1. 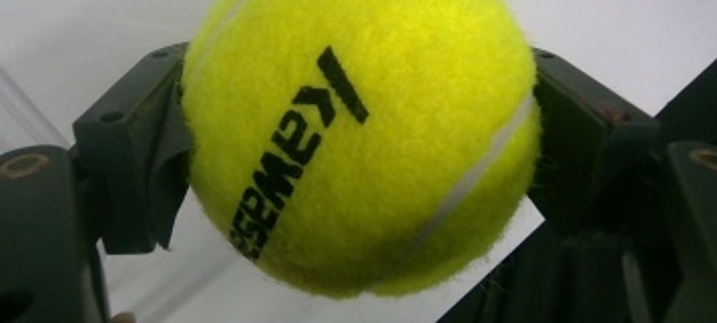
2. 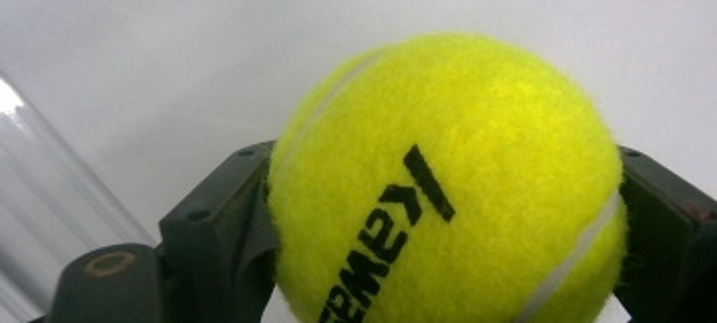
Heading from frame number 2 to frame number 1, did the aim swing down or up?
down
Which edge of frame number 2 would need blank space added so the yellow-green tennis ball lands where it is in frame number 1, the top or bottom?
bottom
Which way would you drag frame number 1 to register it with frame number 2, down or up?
down
